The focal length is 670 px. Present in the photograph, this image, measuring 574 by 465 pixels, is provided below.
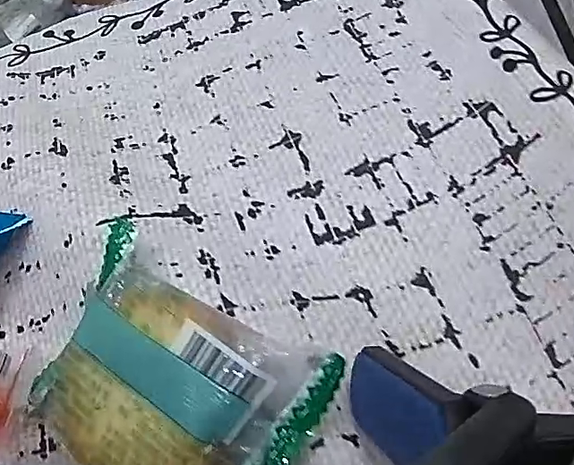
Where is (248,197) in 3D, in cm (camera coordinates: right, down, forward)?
(-1.3, -1.2, 22.1)

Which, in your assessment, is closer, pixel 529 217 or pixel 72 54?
pixel 529 217

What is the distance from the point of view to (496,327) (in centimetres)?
17.9

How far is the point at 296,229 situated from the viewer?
0.211m

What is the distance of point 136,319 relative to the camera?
158 millimetres

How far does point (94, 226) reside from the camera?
0.210 m

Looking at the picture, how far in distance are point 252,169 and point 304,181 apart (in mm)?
19

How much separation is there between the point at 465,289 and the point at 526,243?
0.075 ft

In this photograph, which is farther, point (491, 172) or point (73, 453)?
point (491, 172)

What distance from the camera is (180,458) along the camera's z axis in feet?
0.471

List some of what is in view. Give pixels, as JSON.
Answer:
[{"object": "teal band", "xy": [167, 406]}]

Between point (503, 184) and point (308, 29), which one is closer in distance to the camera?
point (503, 184)

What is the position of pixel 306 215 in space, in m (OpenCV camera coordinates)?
(0.006, -0.006, 0.214)

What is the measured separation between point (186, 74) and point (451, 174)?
0.115m

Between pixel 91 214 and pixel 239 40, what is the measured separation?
99mm

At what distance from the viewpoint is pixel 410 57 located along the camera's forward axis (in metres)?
0.241

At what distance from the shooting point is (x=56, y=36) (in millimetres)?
299

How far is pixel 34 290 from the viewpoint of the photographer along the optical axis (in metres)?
0.202
